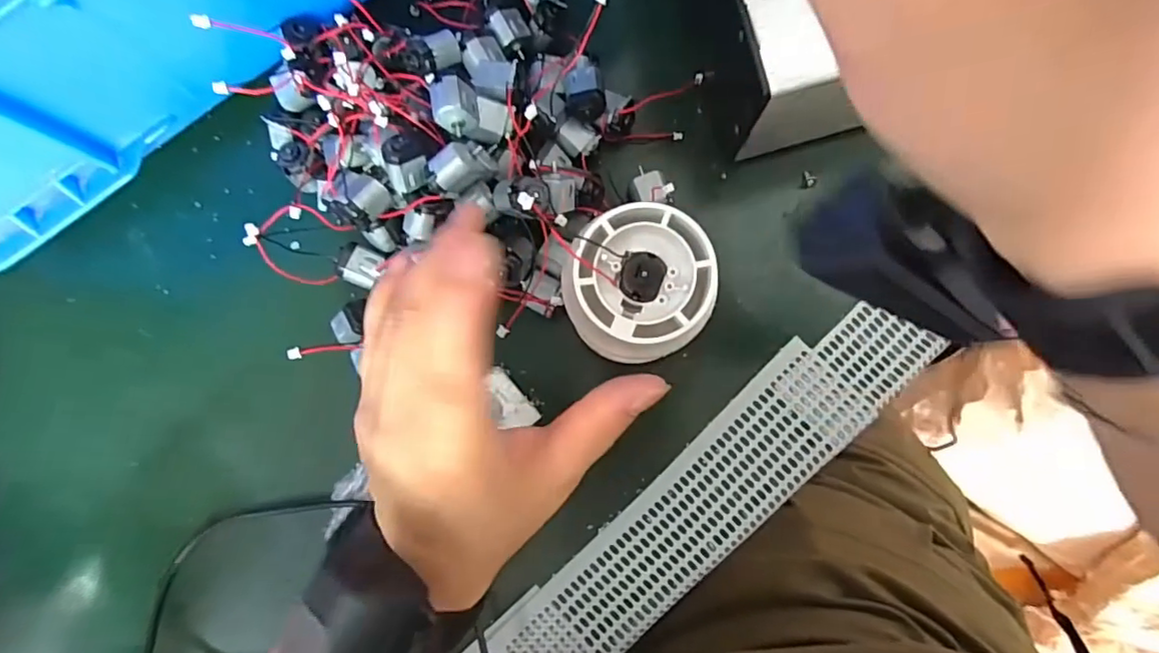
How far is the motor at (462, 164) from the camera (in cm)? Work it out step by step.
Edge pixels: (427, 167), (498, 167)
Physical span ≈ 3.2 cm
Span in the image = 498 - 427 = 71 px
Focal length ≈ 570 px
Distance = focal length · physical span / span in the image = 570 · 3.2 / 71 = 25.7 cm
